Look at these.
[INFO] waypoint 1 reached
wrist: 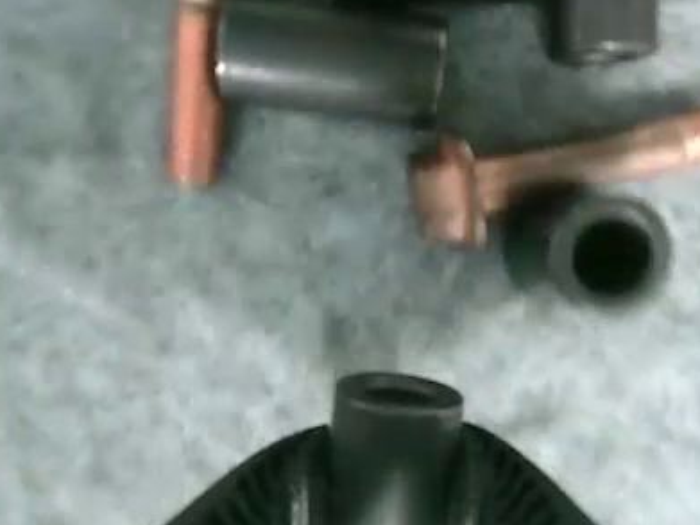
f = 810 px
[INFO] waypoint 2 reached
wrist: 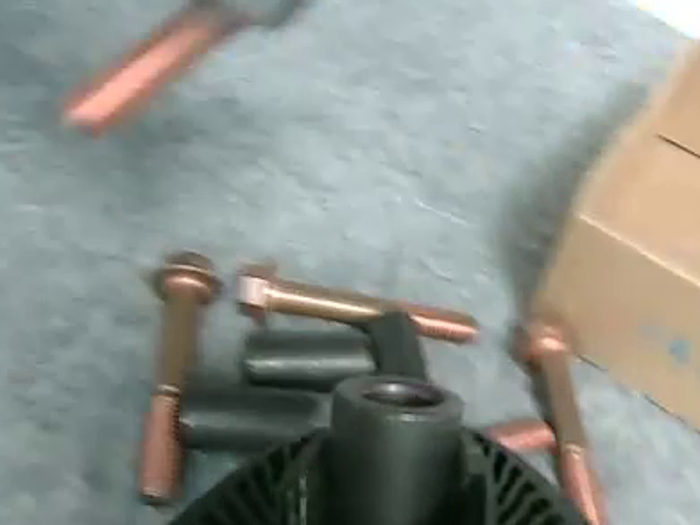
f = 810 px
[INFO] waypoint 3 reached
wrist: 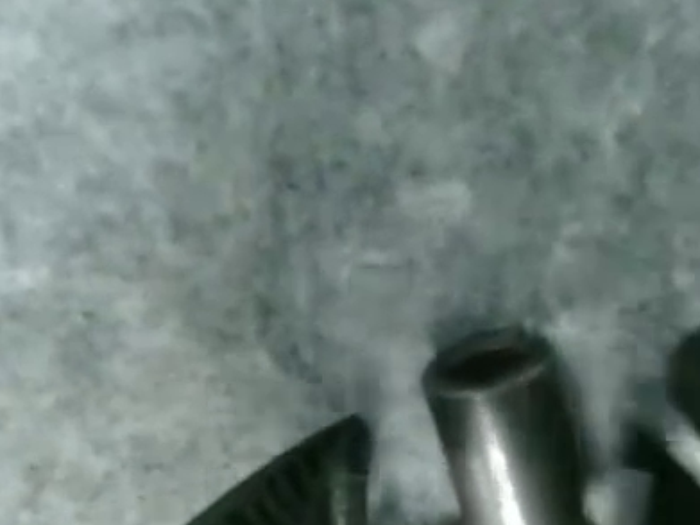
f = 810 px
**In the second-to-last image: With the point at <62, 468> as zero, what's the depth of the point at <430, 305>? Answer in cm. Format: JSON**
{"result_cm": 6}

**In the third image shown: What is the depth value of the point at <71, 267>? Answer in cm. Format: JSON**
{"result_cm": 10}

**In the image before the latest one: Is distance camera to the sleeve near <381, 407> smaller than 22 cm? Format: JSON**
{"result": true}

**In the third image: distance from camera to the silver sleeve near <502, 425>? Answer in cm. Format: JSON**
{"result_cm": 10}

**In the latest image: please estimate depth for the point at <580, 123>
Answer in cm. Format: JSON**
{"result_cm": 9}

